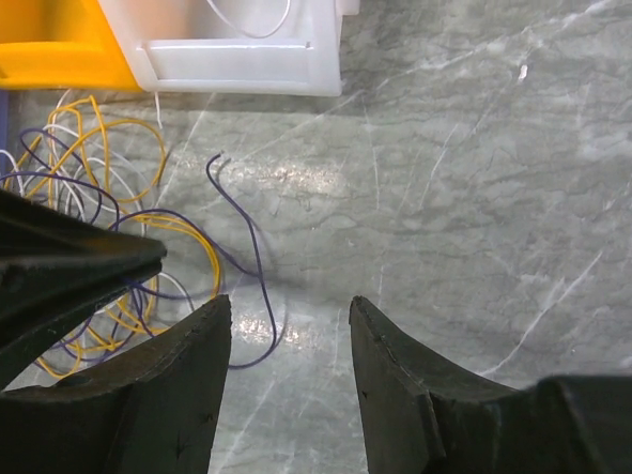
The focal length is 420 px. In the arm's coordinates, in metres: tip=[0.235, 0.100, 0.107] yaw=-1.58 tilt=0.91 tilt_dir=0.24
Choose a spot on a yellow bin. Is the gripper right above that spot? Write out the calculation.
Yellow bin: at (50, 47)
Where the gripper would land: (349, 285)
Gap right in the image ~ -0.167 m
Gap up in the image ~ 0.140 m
Image right, in the arm's axes = (cos(yaw), sin(yaw)) = (cos(-1.58), sin(-1.58)) = (-0.009, -1.000)
Image up, in the arm's axes = (-sin(yaw), cos(yaw)) = (1.000, -0.009)
Move = gap right * image right + gap up * image up = -0.167 * (-0.009, -1.000) + 0.140 * (1.000, -0.009) = (0.142, 0.166) m
Target = tip + move = (0.235, 0.100) + (0.142, 0.166) = (0.377, 0.266) m
Length of the move = sqrt(0.142**2 + 0.166**2) = 0.218 m
Lined up (within 0.02 m)? 0.218 >= 0.02, so no
